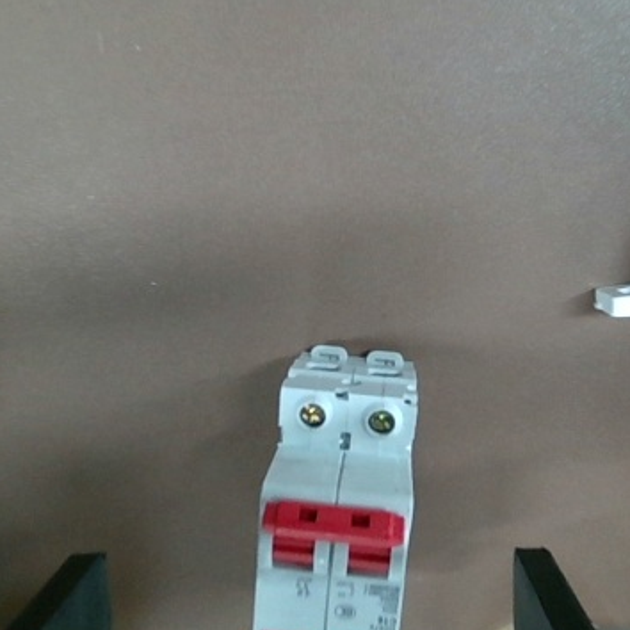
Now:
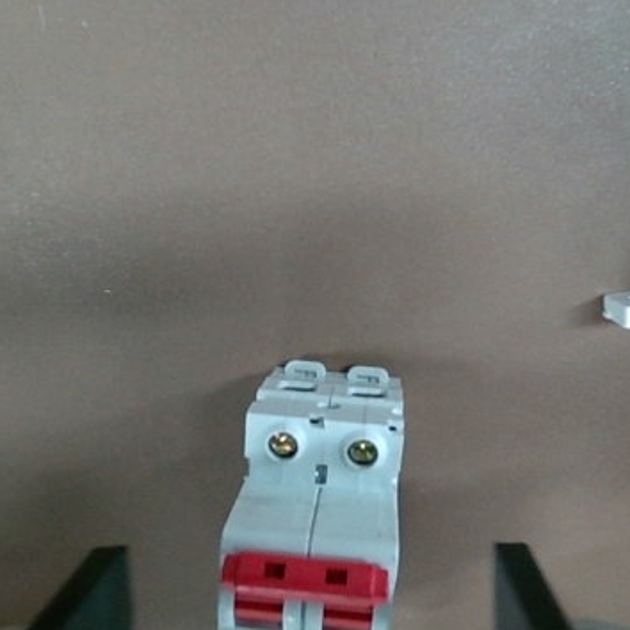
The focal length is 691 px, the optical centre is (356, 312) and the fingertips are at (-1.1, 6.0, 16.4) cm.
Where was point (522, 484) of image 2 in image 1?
[523, 459]
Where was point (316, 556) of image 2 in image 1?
[342, 505]
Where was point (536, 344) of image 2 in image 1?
[535, 332]
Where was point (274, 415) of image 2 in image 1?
[305, 389]
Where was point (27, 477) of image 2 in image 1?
[80, 451]
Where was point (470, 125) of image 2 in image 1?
[476, 137]
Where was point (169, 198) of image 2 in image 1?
[210, 201]
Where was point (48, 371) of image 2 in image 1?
[100, 354]
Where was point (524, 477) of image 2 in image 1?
[524, 452]
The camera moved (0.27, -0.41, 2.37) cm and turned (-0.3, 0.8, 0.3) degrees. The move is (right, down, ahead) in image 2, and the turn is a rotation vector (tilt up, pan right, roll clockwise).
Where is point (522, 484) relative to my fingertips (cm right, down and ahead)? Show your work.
Same point in image 1: (523, 459)
Lens distortion: small
With the camera's turn undone = (523, 459) rotated by (0.3, -0.8, -0.3) degrees = (513, 454)
Disparity in y = 454 - 484 = -30 px
Pixels from centre = 454 - 312 = 142 px
Depth = (focal length * move down - pixels from centre * move ahead) / disparity = (691 * (-0.41) - 142 * 2.37) / (-30) = (-283.31 - 336.54) / (-30) = -619.85 / (-30) = 20.7 cm
Right of the camera = (x - centre x) * depth / focal length = (522 - 356) * 20.7 / 691 = 5.0 cm
Down from the camera = (y - centre y) * depth / focal length = (484 - 312) * 20.7 / 691 = 5.2 cm
Offset = (right, down, depth) - fingertips = (5.0, 5.2, 20.7) - (-1.1, 6.0, 16.4) = (6.1, -0.8, 4.3) cm
If I closed now, would that point be between the fingertips? no
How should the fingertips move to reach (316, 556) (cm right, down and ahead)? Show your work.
Same point in image 1: (342, 505)
Lens distortion: small
With the camera's turn undone = (342, 505) rotated by (0.3, -0.8, -0.3) degrees = (333, 501)
Disparity in y = 501 - 556 = -55 px
Pixels from centre = 501 - 312 = 189 px
Depth = (focal length * move down - pixels from centre * move ahead) / disparity = (691 * (-0.41) - 189 * 2.37) / (-55) = (-283.31 - 447.93) / (-55) = -731.24 / (-55) = 13.3 cm
Right of the camera = (x - centre x) * depth / focal length = (316 - 356) * 13.3 / 691 = -0.8 cm
Down from the camera = (y - centre y) * depth / focal length = (556 - 312) * 13.3 / 691 = 4.7 cm
Offset = (right, down, depth) - fingertips = (-0.8, 4.7, 13.3) - (-1.1, 6.0, 16.4) = (0.3, -1.3, -3.1) cm
If I closed now, would that point be between the fingertips? maybe
